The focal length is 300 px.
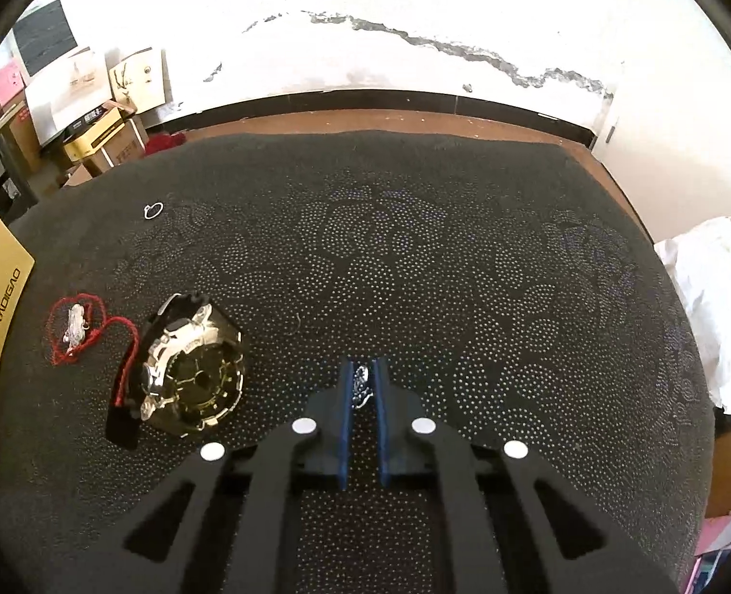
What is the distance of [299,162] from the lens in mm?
216

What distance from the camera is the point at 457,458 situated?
0.208 feet

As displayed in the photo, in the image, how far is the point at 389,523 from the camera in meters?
0.094

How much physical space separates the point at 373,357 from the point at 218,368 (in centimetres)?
6.8

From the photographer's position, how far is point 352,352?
134 millimetres

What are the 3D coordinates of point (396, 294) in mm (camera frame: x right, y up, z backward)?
(16, 1, -150)

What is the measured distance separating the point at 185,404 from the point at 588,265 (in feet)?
0.789

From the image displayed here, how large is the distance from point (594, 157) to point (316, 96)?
1.471 meters

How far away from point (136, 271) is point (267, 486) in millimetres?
191

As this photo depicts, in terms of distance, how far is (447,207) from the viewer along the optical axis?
184 millimetres

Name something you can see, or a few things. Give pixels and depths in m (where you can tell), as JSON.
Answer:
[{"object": "necklace", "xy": [76, 329]}, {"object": "black dotted cloth", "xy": [411, 271], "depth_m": 0.157}, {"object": "wristwatch", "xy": [189, 367], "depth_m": 0.092}, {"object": "small silver charm", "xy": [362, 387], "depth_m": 0.125}]

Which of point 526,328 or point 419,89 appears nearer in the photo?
point 526,328

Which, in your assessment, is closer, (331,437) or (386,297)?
(331,437)

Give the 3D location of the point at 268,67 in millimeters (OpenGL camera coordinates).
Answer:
(-447, 1067, -1003)

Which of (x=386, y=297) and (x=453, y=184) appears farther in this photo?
(x=453, y=184)

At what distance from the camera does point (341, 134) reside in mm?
241

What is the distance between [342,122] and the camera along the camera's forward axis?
1.134 metres

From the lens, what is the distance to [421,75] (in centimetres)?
103.4
